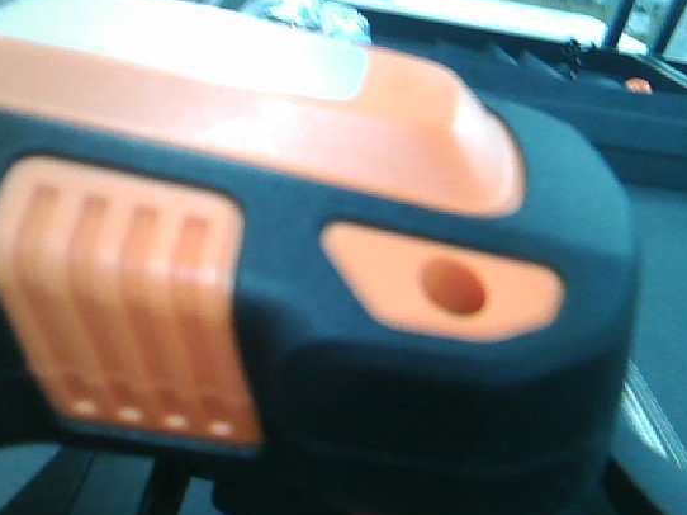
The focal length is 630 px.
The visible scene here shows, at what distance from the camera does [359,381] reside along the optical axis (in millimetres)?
50

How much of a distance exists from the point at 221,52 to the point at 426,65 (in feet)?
0.079

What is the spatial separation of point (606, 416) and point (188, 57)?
5.4 cm

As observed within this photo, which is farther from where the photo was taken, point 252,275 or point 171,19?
point 171,19

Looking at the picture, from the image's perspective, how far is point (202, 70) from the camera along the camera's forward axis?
64 millimetres

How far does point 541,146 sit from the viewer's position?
2.56 inches

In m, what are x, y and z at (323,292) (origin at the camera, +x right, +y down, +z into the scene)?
(-0.002, 0.003, 0.050)

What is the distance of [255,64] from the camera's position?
2.75 inches

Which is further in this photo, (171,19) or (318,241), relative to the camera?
(171,19)

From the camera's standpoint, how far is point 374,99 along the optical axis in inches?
2.57

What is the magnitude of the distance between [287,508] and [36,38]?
0.199 feet

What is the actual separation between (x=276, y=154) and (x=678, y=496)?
0.057 metres

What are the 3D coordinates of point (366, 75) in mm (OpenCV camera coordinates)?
(3, -21, 71)

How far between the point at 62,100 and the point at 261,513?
55 mm

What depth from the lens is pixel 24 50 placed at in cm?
6.0

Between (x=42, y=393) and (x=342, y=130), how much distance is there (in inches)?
1.43

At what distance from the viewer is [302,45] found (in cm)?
8.0

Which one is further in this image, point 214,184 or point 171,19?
point 171,19

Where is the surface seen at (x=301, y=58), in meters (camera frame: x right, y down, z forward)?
(-0.005, -0.024, 0.075)

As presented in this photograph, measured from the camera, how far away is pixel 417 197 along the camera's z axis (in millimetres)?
56

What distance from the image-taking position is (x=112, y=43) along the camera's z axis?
0.215 ft
